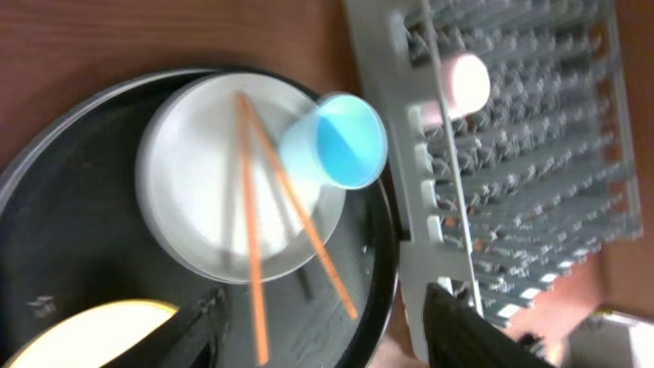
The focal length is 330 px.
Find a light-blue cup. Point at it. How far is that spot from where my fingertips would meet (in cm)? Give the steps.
Where the fingertips would meet: at (324, 302), depth ≈ 9.5 cm
Light-blue cup: at (334, 143), depth ≈ 31.6 cm
Forward = object depth − fingertip depth = 31.6 − 9.5 = 22.1 cm
Right of the fingertips ≈ 0.8 cm
Down from the fingertips ≈ -7.3 cm
Distance = √(forward² + right² + down²) = √(22.1² + 0.8² + (-7.3)²) = 23.3 cm
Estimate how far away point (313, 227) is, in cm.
32.2
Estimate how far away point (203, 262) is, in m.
0.278
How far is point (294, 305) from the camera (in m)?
0.336
